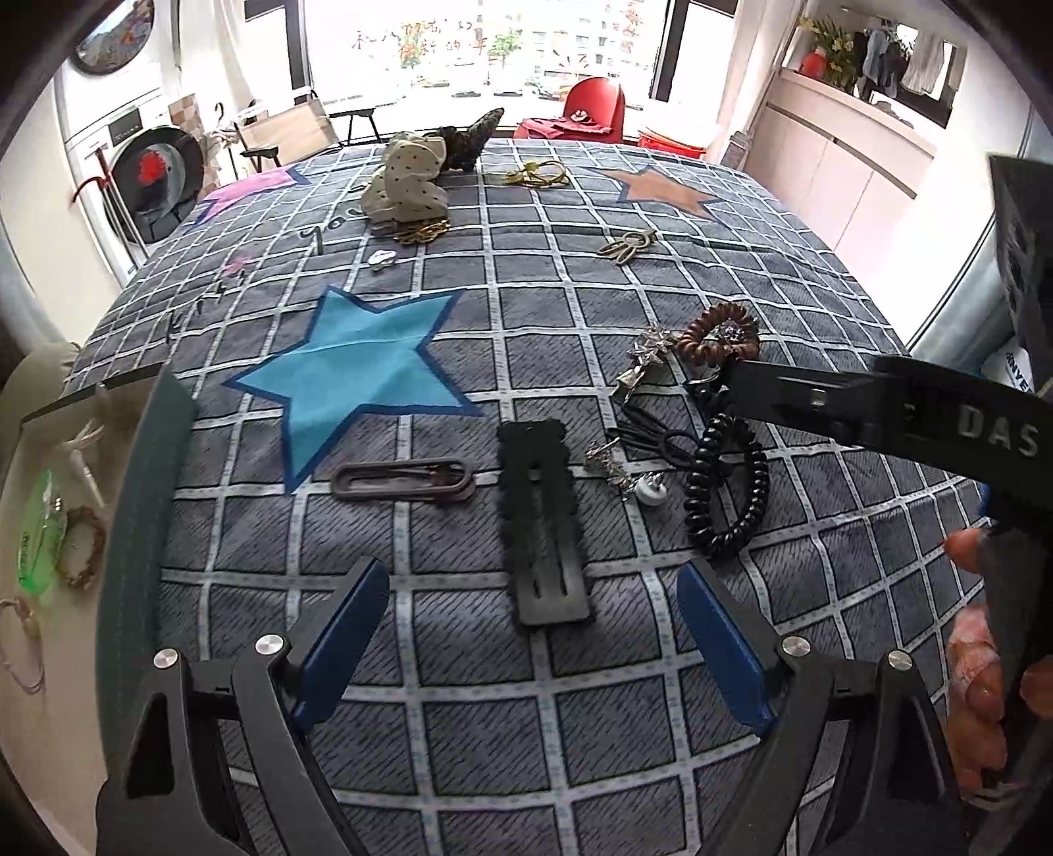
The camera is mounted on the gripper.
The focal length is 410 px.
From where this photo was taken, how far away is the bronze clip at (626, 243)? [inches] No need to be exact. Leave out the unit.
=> 10
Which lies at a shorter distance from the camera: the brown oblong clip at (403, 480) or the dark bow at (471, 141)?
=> brown oblong clip
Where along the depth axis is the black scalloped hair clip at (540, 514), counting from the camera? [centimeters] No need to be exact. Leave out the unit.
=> 15
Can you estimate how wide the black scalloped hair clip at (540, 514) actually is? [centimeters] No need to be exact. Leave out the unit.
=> 3
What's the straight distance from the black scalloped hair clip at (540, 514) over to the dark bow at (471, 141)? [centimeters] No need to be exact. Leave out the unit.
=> 34
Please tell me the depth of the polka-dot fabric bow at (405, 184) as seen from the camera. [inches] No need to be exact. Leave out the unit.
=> 9
